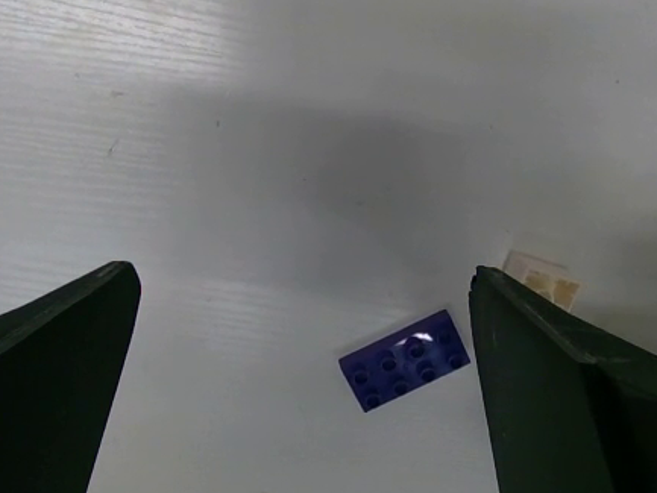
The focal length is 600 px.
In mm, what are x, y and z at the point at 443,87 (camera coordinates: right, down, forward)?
(54, -75, 277)

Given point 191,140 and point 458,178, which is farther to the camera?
point 458,178

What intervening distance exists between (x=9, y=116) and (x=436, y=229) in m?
0.206

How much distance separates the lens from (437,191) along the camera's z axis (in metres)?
0.294

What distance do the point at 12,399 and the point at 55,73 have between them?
0.651 feet

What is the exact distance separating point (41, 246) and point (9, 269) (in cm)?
2.0

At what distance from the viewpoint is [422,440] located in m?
0.345

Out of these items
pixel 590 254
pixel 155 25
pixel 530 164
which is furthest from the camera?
pixel 590 254

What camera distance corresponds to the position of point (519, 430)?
10.6cm

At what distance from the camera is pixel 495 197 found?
0.299m

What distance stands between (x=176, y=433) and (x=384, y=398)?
0.113 metres

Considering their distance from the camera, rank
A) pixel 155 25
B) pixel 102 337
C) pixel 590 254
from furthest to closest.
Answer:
pixel 590 254 → pixel 155 25 → pixel 102 337

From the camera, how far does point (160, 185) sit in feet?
0.908

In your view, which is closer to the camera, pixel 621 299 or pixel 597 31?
pixel 597 31

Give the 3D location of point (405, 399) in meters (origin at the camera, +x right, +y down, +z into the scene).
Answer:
(0.042, 0.084, 0.334)

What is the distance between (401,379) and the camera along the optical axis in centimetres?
31.8

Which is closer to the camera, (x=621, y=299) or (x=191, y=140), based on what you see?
(x=191, y=140)

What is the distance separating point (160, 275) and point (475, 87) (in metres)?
0.177

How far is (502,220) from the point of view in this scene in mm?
304

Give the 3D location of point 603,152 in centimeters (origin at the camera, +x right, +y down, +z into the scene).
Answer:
(13.8, -4.7, 29.8)

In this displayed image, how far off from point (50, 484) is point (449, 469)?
285mm

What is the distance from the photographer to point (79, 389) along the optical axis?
0.121 meters

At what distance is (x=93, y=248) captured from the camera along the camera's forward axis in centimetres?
28.3
